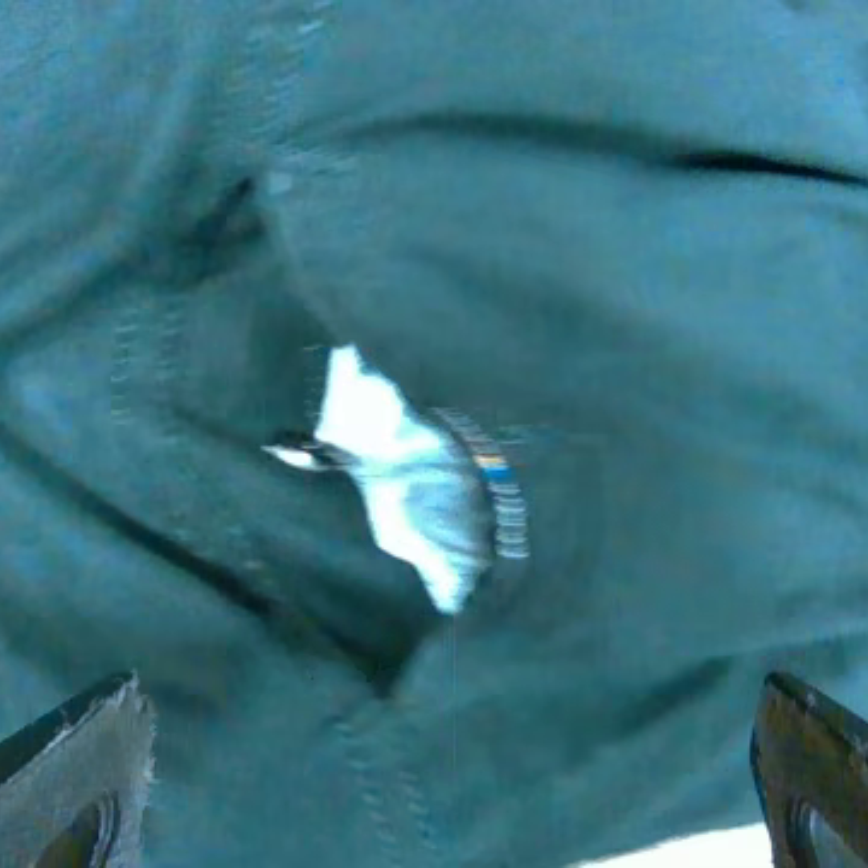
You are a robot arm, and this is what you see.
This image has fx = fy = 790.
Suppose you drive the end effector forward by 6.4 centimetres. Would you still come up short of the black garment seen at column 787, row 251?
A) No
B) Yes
B) Yes
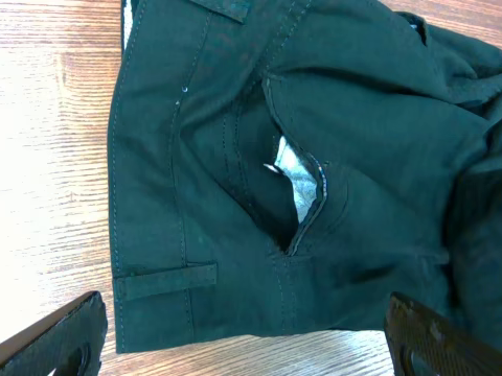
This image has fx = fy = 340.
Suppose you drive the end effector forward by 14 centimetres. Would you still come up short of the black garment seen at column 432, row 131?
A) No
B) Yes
B) Yes
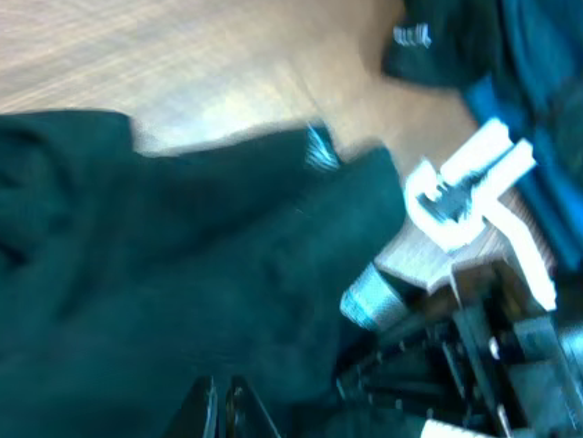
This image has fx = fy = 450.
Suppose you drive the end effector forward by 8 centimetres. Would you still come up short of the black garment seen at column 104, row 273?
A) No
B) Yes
B) Yes
